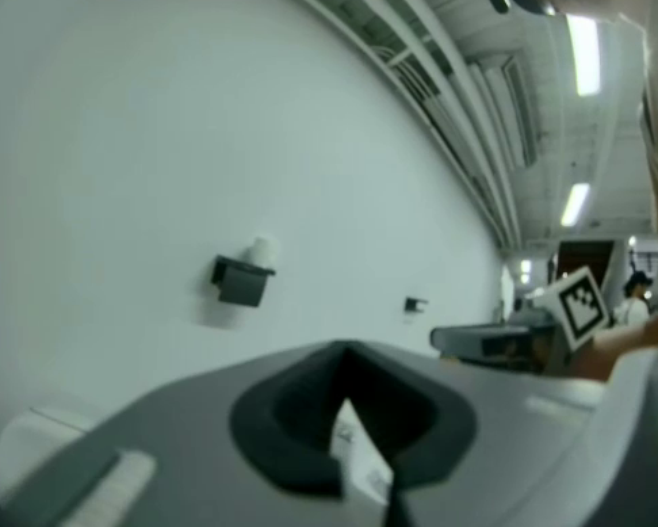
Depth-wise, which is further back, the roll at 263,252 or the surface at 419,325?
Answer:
the surface at 419,325
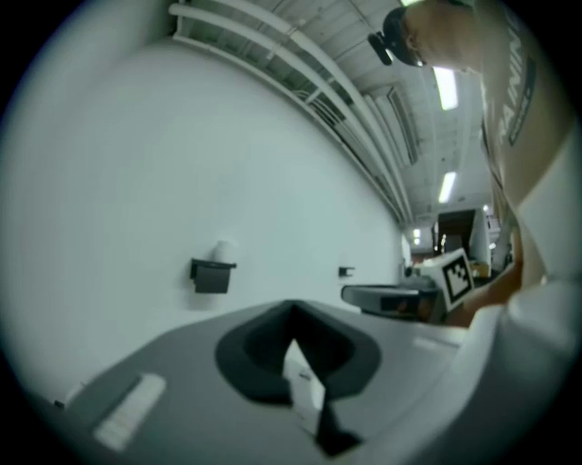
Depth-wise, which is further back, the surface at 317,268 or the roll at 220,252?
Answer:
the surface at 317,268
